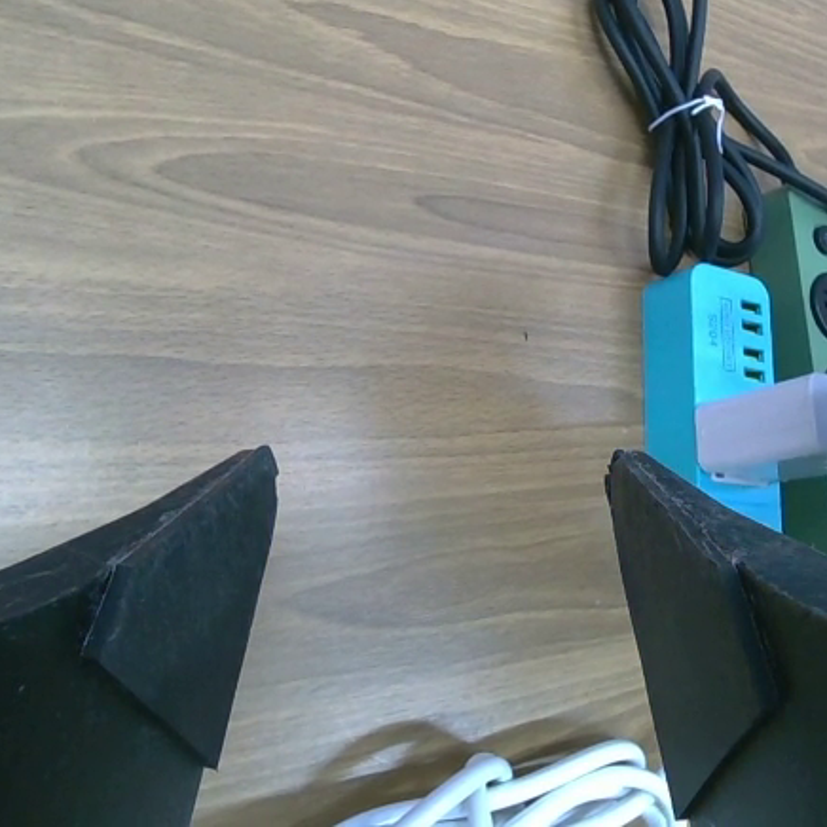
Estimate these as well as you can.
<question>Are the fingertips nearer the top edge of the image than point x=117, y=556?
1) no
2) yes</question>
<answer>2</answer>
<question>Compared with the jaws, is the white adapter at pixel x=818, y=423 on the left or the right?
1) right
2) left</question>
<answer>1</answer>
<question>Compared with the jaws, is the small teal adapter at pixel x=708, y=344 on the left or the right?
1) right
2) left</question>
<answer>1</answer>
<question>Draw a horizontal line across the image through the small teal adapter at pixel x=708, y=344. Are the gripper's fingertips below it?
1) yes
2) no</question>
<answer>1</answer>
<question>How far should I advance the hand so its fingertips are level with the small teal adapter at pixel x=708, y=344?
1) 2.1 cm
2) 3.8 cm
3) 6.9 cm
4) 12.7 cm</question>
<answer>4</answer>
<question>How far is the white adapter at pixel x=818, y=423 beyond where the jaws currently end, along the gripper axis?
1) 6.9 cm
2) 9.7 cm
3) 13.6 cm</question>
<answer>1</answer>
